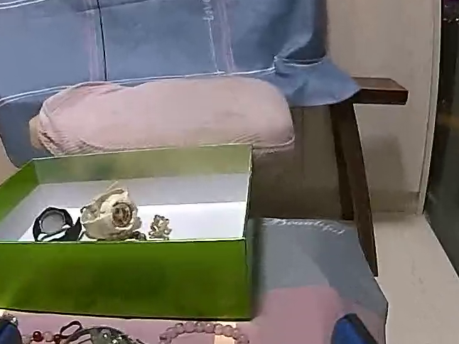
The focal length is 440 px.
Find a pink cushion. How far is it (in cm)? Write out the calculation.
Location: (176, 110)
Edge pixels: (36, 117), (289, 112)
Size in pixels = √((289 − 36)² + (117 − 112)²) = 253 px
Physical size ≈ 37.9 cm
Depth = focal length × physical size / size in pixels = 440 × 37.9 / 253 = 65.9 cm
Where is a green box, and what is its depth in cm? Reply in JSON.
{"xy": [195, 274], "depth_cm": 31.4}
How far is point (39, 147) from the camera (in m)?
0.637
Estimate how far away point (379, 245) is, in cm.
112.9
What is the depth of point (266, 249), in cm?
40.5
